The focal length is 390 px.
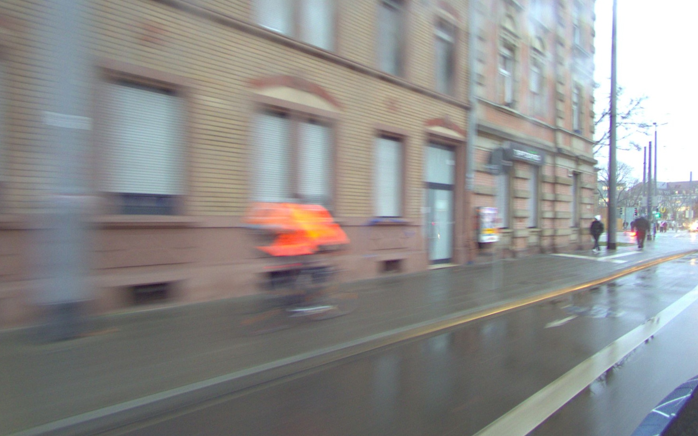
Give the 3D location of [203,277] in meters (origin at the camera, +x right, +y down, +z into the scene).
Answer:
(-2.34, 0.92, 6.33)

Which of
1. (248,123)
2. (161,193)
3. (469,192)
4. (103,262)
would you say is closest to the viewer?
(103,262)

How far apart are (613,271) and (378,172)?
25.1 ft

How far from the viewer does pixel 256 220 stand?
15.8ft

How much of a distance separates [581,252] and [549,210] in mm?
2194

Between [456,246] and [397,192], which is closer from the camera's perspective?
[397,192]

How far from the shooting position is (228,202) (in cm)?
664

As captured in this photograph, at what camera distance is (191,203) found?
245 inches

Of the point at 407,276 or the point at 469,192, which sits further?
the point at 469,192

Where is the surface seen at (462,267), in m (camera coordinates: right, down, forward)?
(3.14, 1.31, 10.77)

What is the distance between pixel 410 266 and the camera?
968 cm

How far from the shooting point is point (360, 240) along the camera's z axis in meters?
8.67

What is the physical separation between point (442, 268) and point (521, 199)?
5215 millimetres

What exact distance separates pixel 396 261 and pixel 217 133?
17.3 ft

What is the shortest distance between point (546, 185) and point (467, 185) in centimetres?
556

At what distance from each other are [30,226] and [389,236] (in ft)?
21.6

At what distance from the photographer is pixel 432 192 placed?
35.6ft

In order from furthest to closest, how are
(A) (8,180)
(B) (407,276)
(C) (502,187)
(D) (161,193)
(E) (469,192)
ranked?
(C) (502,187) → (E) (469,192) → (B) (407,276) → (D) (161,193) → (A) (8,180)

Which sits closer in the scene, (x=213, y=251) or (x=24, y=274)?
(x=24, y=274)

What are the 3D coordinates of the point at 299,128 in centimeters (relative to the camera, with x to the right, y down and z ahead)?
(-96, -167, 758)

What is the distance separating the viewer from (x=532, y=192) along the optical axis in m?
14.2

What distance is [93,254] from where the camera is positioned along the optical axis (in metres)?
5.40

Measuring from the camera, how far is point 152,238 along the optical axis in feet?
19.2
